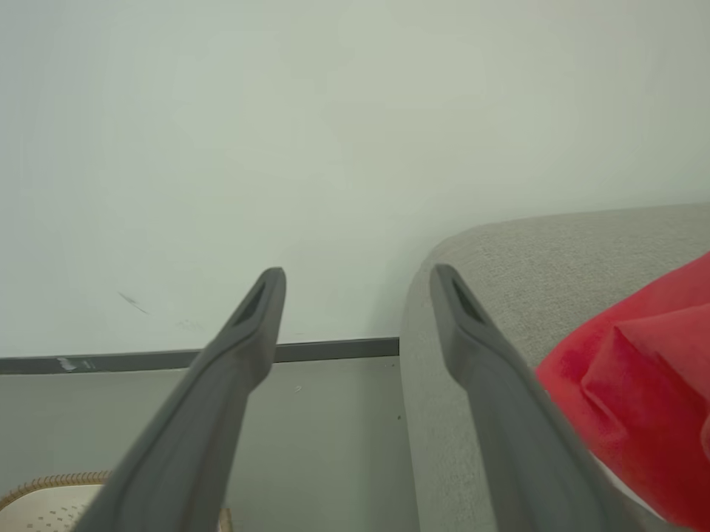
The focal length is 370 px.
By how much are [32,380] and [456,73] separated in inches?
36.30

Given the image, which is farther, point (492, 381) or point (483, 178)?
point (483, 178)

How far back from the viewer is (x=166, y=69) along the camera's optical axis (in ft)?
1.316

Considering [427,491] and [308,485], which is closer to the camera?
[427,491]

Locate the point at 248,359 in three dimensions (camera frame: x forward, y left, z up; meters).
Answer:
(0.080, 0.023, -0.021)

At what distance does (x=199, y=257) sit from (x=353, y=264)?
0.779 feet

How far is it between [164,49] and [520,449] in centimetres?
48.5

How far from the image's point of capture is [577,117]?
1.424ft

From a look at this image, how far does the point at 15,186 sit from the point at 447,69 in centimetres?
59.0

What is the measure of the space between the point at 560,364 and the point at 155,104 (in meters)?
0.480

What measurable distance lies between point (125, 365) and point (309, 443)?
16.04 inches

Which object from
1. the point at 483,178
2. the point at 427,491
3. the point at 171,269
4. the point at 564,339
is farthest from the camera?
the point at 171,269

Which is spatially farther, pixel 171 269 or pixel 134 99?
pixel 171 269

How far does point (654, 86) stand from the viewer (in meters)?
0.411

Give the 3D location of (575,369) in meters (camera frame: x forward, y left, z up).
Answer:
(0.204, -0.120, -0.056)

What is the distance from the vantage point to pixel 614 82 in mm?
410

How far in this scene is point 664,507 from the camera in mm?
145

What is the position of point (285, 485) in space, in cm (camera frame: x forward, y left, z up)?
(51.3, 9.8, -31.0)

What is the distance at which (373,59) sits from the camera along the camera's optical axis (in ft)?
1.306

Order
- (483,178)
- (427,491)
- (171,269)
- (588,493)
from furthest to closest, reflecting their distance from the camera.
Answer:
(171,269)
(483,178)
(427,491)
(588,493)

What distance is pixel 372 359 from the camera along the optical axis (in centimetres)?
68.7

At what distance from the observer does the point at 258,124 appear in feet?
1.440

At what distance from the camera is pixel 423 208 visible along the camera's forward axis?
1.666ft
